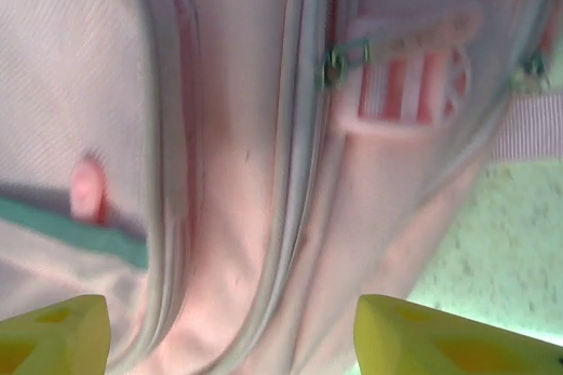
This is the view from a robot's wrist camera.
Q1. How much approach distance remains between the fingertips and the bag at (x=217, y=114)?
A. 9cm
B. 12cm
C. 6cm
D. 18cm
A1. C

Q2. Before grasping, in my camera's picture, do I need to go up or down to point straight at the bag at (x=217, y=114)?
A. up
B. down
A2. A

